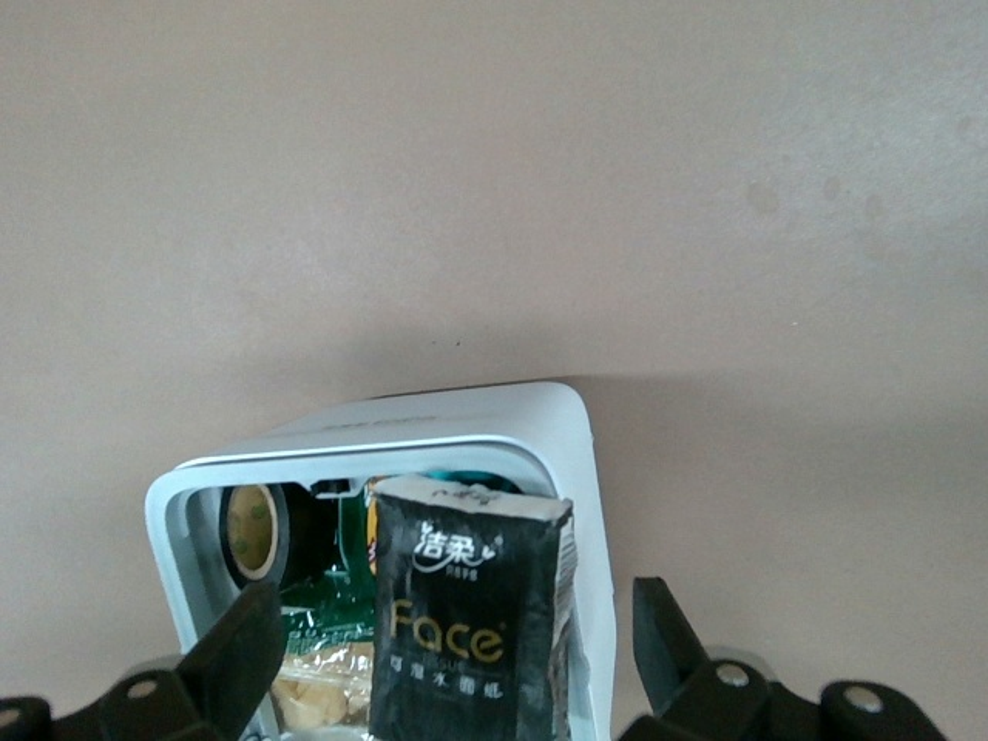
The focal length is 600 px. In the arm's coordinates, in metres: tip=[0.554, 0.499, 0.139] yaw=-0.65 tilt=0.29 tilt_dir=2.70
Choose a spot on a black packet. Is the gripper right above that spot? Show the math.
Black packet: at (470, 618)
Spot straight below the gripper: (458, 590)
Gap right in the picture ≈ 0.005 m
Gap up in the picture ≈ -0.005 m
Picture right, in the arm's axes = (cos(yaw), sin(yaw)) = (cos(-0.65), sin(-0.65)) = (0.796, -0.605)
Picture up, in the arm's axes = (-sin(yaw), cos(yaw)) = (0.605, 0.796)
Move = gap right × picture right + gap up × picture up = 0.005 × (0.796, -0.605) + (-0.005) × (0.605, 0.796) = (0.001, -0.007) m
Target = tip + move = (0.554, 0.499) + (0.001, -0.007) = (0.555, 0.492) m
Length of the move = √(0.001² + (-0.007)²) = 0.007 m
Lined up (within 0.02 m)? 0.007 < 0.02, so yes
